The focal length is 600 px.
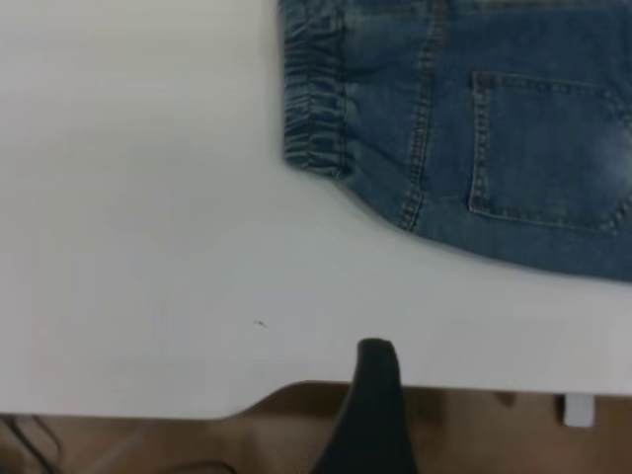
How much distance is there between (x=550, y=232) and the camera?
0.43 m

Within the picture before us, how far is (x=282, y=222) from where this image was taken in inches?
15.82

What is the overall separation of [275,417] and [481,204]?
0.20 m

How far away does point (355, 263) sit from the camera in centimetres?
40.1

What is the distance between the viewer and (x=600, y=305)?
421mm

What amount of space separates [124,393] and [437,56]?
311 mm

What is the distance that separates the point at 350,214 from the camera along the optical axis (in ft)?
1.35

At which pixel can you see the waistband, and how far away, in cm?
[314,109], 40.9 cm

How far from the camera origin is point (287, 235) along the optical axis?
1.311 ft

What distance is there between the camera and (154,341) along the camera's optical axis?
36.1cm

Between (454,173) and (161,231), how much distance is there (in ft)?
0.67

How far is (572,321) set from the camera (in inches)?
16.25

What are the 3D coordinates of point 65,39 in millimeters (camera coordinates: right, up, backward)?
(-177, 141, -420)

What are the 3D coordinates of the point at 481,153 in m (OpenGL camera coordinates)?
(0.113, 0.065, -0.432)

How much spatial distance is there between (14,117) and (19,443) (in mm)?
205
